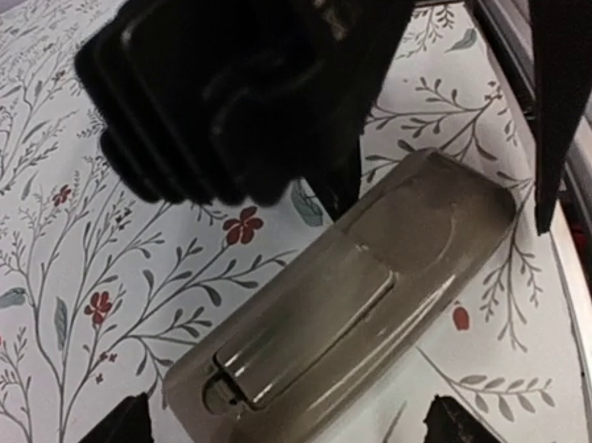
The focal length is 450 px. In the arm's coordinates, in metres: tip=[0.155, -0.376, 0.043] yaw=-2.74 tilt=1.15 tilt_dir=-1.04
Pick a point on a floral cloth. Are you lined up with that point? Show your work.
Floral cloth: pixel (37, 297)
Spot straight below the gripper: (312, 434)
Gap right in the image ≈ -0.140 m
Gap up in the image ≈ 0.064 m
Image right, in the arm's axes = (cos(yaw), sin(yaw)) = (cos(-2.74), sin(-2.74)) = (-0.920, -0.391)
Image up, in the arm's axes = (-sin(yaw), cos(yaw)) = (0.391, -0.920)
Move = gap right × image right + gap up × image up = -0.140 × (-0.920, -0.391) + 0.064 × (0.391, -0.920) = (0.154, -0.004) m
Goal = tip + move = (0.155, -0.376) + (0.154, -0.004) = (0.309, -0.380) m
Distance to move = √(0.154² + (-0.004)²) = 0.154 m
Lined up (within 0.02 m)? 0.154 ≥ 0.02, so no
